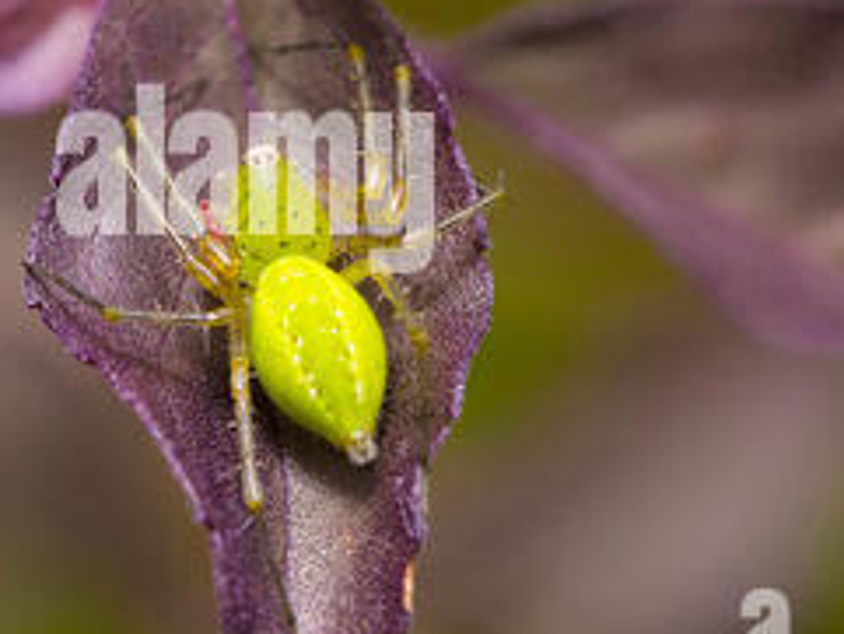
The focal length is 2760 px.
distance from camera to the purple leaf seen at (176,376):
9.0 centimetres.
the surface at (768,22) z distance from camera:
11.9 centimetres.
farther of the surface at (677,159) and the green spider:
The surface at (677,159).
